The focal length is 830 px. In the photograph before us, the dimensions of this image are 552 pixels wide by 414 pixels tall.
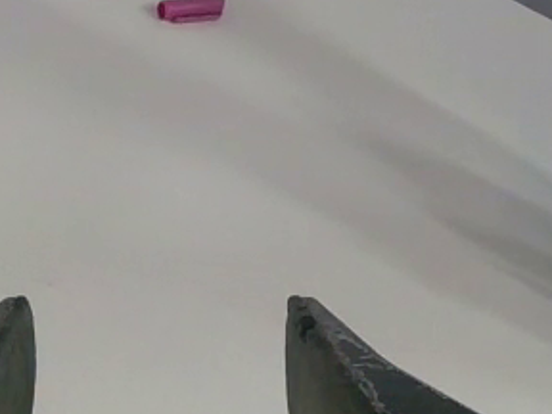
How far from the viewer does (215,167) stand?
40.4 cm

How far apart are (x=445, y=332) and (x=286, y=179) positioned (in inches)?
4.15

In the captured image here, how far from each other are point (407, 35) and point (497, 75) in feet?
0.21

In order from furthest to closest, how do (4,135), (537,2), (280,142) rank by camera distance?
(537,2)
(280,142)
(4,135)

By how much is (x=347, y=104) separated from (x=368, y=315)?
5.78 inches

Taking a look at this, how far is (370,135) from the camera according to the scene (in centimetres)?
46.7

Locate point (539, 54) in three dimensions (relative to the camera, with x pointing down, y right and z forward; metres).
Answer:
(-0.105, 0.179, 0.598)

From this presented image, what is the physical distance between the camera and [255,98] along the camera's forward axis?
45.2 centimetres

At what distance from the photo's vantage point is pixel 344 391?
0.10 meters

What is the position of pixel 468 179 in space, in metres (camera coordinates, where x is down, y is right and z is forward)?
(-0.015, 0.104, 0.473)

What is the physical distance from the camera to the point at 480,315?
405 millimetres

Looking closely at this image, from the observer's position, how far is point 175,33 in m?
0.47

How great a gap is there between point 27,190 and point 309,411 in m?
0.26

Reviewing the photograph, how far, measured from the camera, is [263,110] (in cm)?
44.8

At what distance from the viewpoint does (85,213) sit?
354mm

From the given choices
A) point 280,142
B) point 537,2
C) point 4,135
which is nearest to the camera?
point 4,135

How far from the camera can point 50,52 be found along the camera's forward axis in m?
0.41

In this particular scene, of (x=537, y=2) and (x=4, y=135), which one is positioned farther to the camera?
(x=537, y=2)

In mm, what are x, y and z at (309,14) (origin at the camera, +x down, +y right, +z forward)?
(-121, 19, 526)

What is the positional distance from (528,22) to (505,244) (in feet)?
0.80

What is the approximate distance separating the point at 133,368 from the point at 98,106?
147 millimetres
